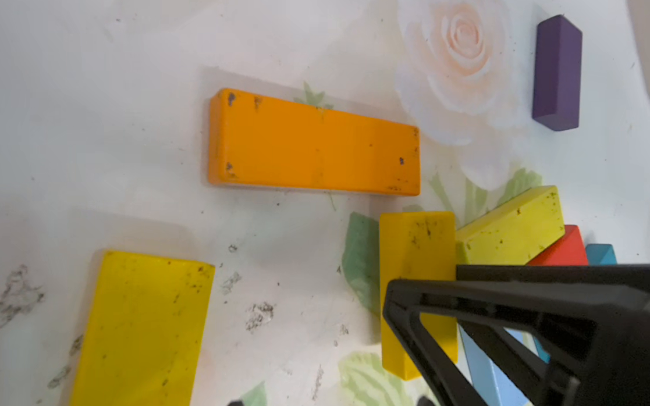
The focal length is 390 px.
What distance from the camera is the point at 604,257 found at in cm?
25.4

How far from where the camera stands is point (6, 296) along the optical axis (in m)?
0.105

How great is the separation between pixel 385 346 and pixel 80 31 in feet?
0.483

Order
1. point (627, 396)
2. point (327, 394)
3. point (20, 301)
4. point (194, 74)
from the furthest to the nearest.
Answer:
point (327, 394) → point (194, 74) → point (20, 301) → point (627, 396)

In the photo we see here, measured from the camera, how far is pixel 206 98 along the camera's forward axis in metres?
0.134

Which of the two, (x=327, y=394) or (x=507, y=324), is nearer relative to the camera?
(x=507, y=324)

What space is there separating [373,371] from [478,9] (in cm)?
18.7

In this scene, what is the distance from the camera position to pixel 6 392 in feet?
0.341

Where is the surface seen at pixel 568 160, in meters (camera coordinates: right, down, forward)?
(0.166, -0.027, 0.263)

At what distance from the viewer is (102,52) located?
0.119 metres

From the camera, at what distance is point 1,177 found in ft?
0.344

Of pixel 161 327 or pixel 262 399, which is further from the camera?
pixel 262 399

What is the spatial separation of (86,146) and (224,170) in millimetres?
39

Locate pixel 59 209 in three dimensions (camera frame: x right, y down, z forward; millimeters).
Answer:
(-74, 2, 111)

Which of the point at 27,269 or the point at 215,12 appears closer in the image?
the point at 27,269

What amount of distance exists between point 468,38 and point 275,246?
0.501 feet

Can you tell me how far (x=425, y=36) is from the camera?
194 mm

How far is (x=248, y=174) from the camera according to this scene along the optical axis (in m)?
0.126

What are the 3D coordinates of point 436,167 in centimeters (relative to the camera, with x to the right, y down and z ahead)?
(5.5, -1.6, 19.3)

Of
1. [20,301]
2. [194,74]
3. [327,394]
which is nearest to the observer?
[20,301]

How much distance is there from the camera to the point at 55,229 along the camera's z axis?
111 mm

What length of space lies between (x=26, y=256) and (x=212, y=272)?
0.158ft

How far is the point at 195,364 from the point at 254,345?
2.6 cm
